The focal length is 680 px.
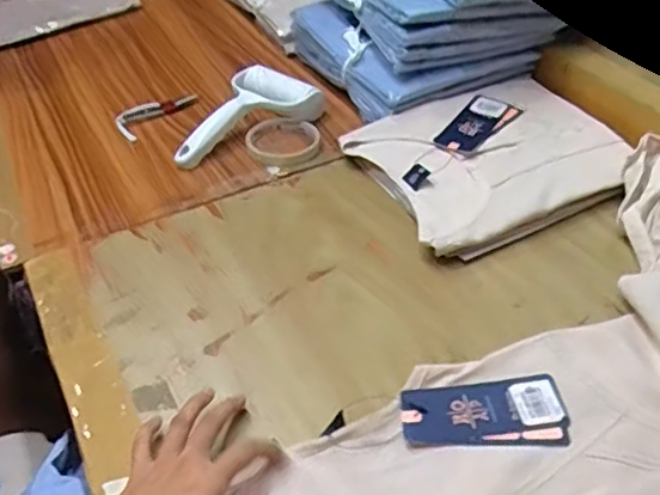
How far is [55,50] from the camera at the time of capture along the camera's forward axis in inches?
39.69

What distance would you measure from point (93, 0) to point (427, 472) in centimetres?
97.3

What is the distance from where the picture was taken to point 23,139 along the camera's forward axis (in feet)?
2.688

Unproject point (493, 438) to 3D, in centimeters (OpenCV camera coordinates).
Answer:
(11.8, 13.7, 48.7)

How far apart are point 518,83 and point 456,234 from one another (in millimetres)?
295

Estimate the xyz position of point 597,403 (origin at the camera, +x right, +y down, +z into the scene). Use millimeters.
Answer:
(200, 117, 507)

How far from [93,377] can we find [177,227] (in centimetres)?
19.0

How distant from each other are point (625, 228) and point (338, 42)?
16.19 inches

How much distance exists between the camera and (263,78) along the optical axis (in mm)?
838

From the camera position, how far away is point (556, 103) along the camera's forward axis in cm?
76.6

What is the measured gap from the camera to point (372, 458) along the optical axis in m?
0.478

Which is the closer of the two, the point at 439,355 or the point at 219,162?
the point at 439,355

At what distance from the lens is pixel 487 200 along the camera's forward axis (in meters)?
0.658

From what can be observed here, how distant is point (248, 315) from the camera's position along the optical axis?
1.924 feet

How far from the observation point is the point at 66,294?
60.3cm

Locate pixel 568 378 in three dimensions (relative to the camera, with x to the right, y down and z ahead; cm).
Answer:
(18.4, 10.1, 52.3)

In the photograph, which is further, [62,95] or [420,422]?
[62,95]

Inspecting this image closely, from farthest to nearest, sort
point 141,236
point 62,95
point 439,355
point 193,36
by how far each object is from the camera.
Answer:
point 193,36
point 62,95
point 141,236
point 439,355

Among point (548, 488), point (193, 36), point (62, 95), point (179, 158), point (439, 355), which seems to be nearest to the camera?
point (548, 488)

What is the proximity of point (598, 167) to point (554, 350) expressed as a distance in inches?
9.02

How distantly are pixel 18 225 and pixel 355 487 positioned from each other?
1.536 feet

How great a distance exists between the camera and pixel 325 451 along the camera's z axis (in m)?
0.482

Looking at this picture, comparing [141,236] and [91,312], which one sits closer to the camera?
[91,312]
